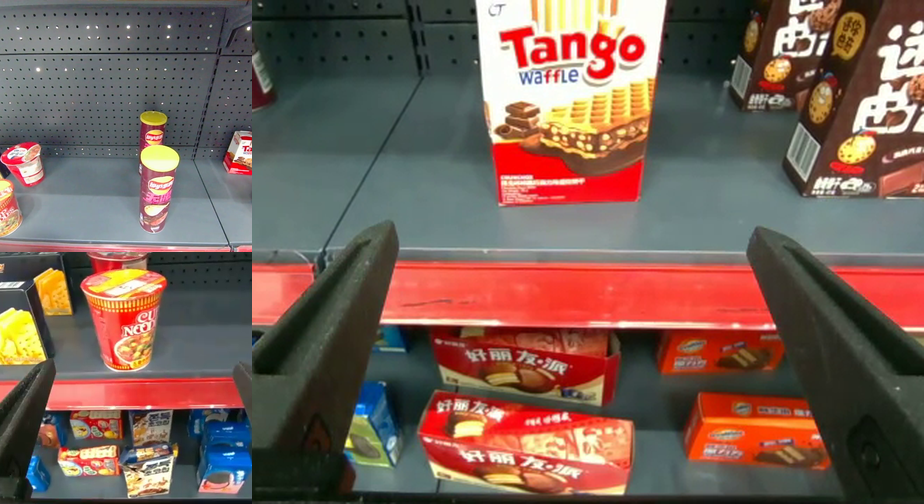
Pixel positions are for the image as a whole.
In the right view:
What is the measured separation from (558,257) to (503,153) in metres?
0.080

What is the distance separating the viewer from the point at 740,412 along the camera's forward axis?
22.49 inches

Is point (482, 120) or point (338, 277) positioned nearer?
point (338, 277)

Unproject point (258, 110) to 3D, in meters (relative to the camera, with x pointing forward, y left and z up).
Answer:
(0.416, 0.323, 0.140)

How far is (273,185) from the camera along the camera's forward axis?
0.330 meters

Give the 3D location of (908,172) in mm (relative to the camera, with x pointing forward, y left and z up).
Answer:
(333, -218, 54)

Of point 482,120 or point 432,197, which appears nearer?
point 432,197

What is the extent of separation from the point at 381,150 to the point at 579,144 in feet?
0.600

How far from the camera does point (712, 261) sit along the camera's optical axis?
300mm

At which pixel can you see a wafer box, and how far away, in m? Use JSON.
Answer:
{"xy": [571, 97], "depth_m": 0.292}

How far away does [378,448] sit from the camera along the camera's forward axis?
547 millimetres

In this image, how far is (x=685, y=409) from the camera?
2.215ft

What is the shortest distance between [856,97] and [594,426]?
40.7cm

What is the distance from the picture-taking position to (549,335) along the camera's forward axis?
0.614 m

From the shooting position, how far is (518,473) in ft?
1.749

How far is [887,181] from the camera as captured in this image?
33.7 centimetres

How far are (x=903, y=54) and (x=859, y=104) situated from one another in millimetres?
33

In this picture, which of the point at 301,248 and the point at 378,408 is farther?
the point at 378,408
